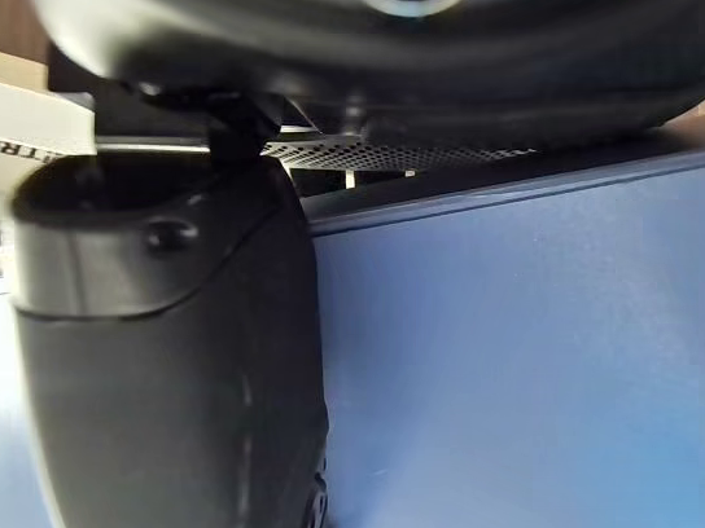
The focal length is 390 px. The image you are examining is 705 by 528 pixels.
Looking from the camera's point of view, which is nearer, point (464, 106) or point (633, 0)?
point (633, 0)

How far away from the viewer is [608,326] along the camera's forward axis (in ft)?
0.234

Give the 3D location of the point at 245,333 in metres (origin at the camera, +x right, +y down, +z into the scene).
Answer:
(-0.015, 0.010, 0.057)

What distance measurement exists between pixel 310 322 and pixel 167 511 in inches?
1.41

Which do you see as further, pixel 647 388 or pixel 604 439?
pixel 604 439

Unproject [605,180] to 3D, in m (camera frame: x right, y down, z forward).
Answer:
(0.046, -0.015, 0.069)

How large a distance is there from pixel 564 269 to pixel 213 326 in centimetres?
6.1

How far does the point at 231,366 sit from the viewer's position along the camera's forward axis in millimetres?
55

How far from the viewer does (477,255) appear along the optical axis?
0.071 m

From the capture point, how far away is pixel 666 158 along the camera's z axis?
0.069 m

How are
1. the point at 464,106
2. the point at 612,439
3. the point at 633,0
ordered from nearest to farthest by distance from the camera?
1. the point at 633,0
2. the point at 464,106
3. the point at 612,439

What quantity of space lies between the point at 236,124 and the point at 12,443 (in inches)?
4.08

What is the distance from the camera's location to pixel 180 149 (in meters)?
0.062

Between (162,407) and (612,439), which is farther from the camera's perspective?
(612,439)

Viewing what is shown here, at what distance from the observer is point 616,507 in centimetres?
9.7

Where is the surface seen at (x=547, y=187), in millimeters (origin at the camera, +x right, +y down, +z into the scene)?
(37, -15, 72)

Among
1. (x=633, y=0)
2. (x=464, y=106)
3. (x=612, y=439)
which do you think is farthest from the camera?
(x=612, y=439)

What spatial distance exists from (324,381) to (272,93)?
0.191 ft

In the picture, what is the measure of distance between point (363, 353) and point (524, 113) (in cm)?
5.6

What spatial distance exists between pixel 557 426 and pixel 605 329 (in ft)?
0.132

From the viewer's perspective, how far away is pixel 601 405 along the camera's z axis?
0.097 m

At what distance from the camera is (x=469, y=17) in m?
0.050

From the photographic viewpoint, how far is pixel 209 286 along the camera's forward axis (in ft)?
0.168
